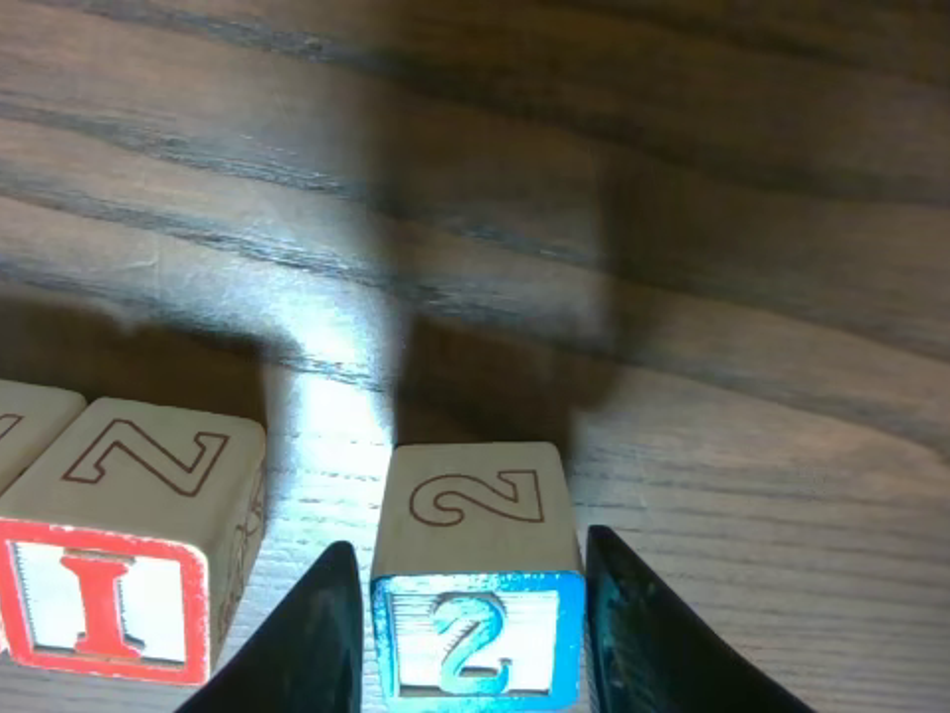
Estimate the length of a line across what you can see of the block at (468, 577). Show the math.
True size ≈ 2.8 cm
Edge pixels: (373, 577), (580, 577)
Size in pixels = 580 - 373 = 207 px
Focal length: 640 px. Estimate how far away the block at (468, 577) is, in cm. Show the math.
Distance from the camera = focal length × true size / size in pixels = 640 × 2.8 / 207 = 8.7 cm
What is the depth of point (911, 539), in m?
0.12
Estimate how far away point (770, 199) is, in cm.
9.3
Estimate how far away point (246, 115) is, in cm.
8.8
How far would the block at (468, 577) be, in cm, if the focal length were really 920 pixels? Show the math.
Distance from the camera = focal length × true size / size in pixels = 920 × 2.8 / 207 = 12.4 cm
